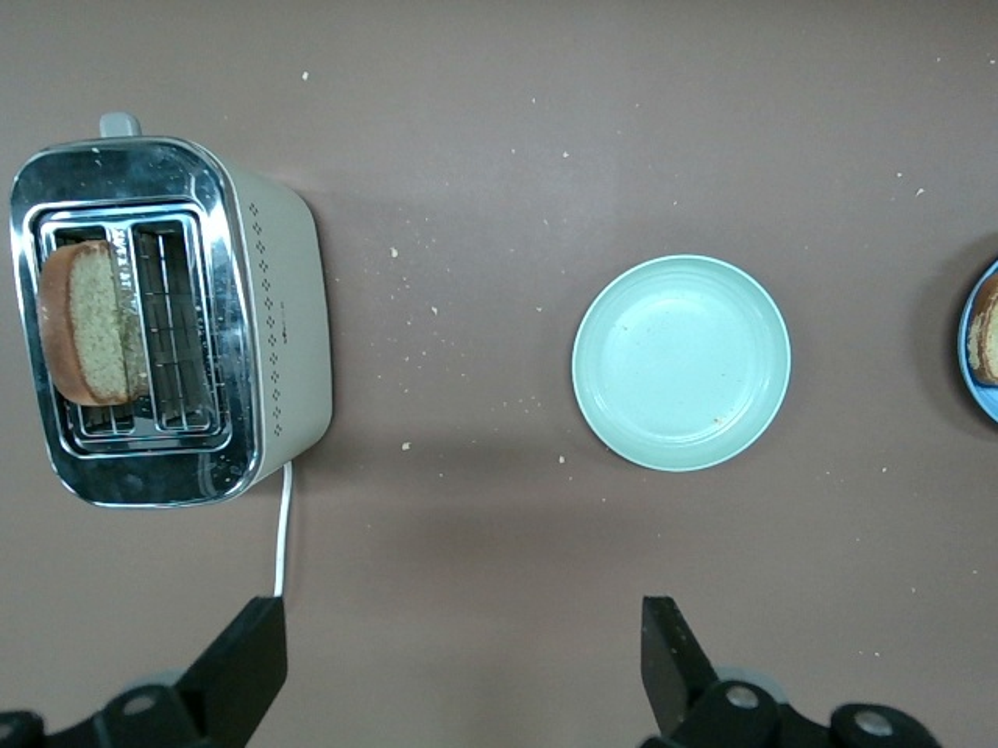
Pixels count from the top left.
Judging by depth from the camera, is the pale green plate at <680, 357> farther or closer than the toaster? Farther
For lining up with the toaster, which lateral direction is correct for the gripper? Left
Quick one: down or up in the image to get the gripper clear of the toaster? Down
